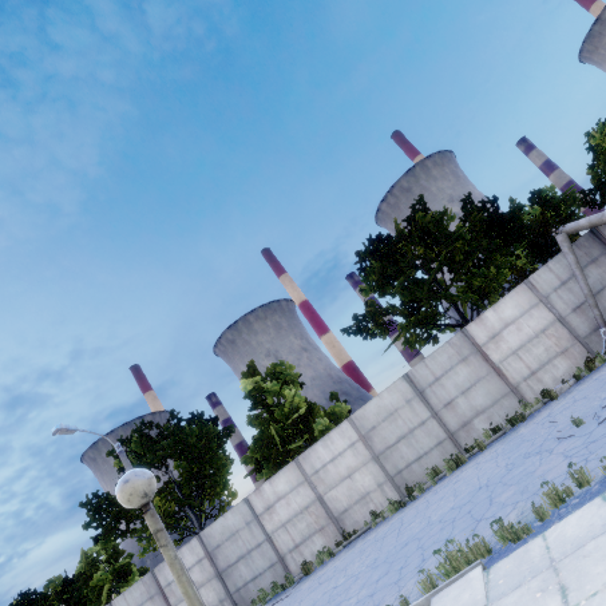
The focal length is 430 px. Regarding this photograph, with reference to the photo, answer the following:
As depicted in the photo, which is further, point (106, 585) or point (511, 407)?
point (106, 585)

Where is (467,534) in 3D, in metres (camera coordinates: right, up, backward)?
(3.22, -4.50, -7.97)

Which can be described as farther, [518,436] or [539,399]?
[539,399]

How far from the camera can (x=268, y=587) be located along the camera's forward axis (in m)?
17.8

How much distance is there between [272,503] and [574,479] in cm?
1426

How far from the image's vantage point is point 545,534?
5762mm

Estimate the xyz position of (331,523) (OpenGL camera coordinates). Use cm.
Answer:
(121, -883, -1700)

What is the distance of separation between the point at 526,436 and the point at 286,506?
1046cm

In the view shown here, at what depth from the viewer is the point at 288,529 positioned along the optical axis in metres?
17.7

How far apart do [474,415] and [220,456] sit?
1569cm

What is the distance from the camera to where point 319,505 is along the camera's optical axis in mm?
17292

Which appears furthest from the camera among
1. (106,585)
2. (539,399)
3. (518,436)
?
(106,585)

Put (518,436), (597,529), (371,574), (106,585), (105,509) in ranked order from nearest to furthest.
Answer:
(597,529), (371,574), (518,436), (105,509), (106,585)

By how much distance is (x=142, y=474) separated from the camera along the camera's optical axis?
12.4 feet

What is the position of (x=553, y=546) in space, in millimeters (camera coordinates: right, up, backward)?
(3328, -3236, -5320)

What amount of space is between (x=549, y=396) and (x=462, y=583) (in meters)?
9.27

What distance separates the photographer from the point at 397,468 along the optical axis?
53.1ft

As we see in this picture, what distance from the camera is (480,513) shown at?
8.52 meters

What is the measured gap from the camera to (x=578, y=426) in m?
8.84

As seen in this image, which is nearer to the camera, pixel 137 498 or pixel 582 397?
pixel 137 498

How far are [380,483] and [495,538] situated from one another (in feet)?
34.8

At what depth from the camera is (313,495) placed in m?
17.4

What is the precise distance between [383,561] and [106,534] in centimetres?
1543
